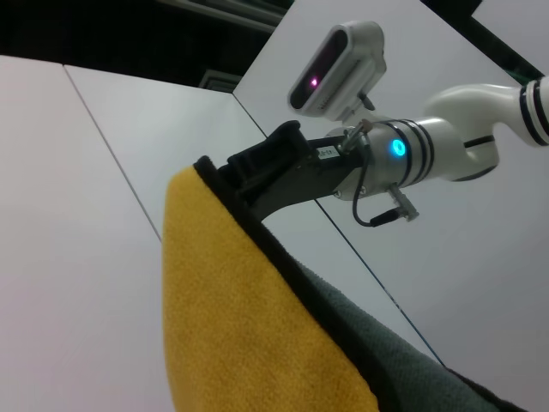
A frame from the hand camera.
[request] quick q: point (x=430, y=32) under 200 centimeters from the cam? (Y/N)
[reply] Y.
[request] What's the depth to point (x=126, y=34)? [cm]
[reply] 195.2 centimeters.
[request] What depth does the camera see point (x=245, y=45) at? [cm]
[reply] 228.8 centimeters.
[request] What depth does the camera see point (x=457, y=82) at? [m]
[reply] 0.773 meters.
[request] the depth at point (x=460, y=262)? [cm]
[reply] 78.0 centimeters.
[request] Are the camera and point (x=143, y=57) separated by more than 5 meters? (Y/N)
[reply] N.
